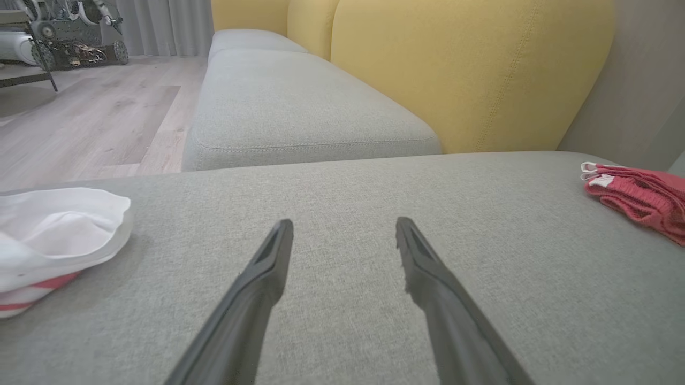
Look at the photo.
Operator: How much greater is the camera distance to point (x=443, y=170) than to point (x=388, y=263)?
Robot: 15.8 cm
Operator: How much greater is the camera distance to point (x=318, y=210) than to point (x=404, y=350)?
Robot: 10.1 cm
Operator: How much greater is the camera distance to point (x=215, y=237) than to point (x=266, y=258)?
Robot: 13.1 cm
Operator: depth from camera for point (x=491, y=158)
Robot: 43.7 cm
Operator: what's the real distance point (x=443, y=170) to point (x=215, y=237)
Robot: 29.7 cm
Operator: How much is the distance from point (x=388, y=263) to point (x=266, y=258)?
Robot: 13.9 cm
